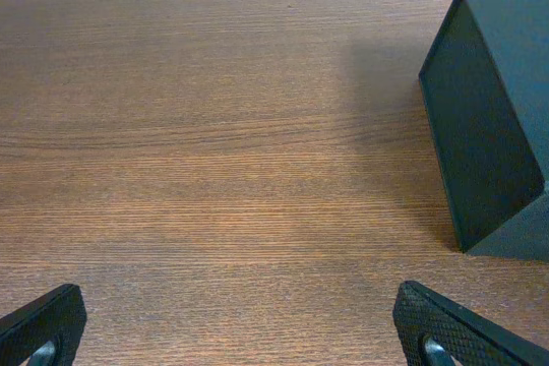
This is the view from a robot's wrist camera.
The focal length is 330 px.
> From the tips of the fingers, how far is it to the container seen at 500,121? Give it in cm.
19.0
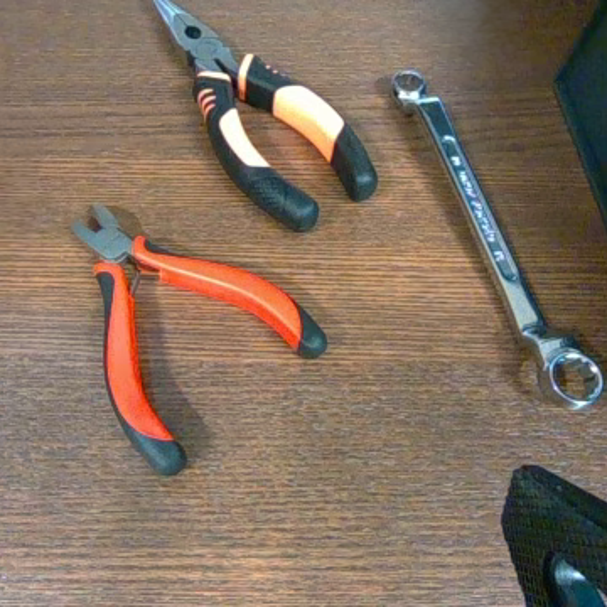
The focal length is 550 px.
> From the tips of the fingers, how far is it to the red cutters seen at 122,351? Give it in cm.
10.3
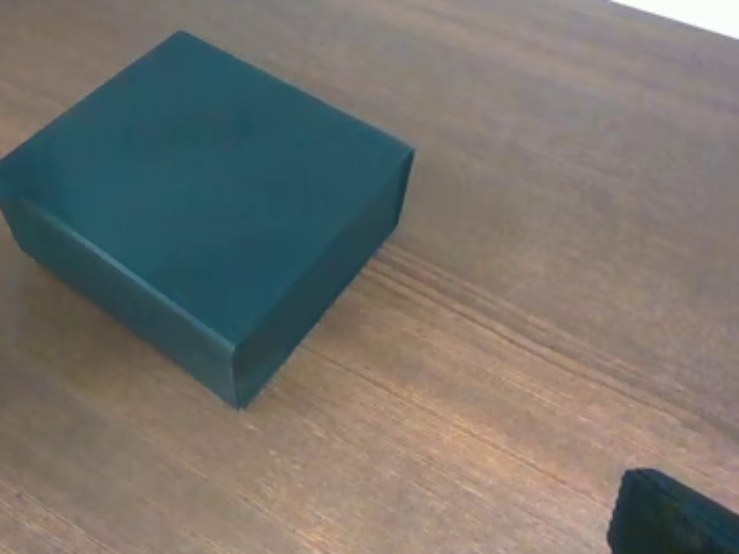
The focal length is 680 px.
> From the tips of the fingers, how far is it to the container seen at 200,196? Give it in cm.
32.7
